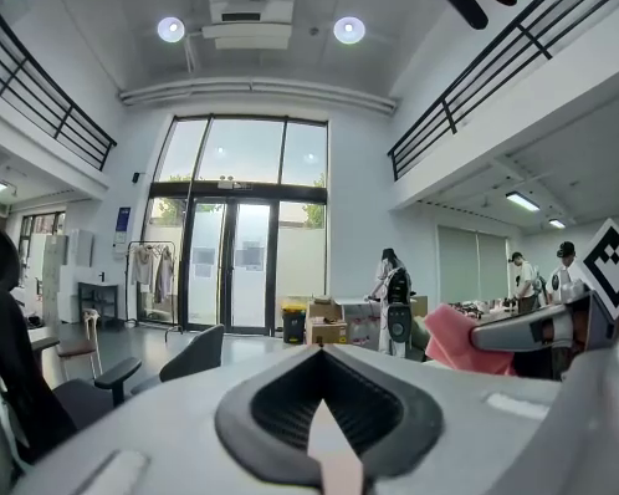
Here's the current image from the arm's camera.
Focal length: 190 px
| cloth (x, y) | x=453, y=342 |
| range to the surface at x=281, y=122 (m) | 3.50 |
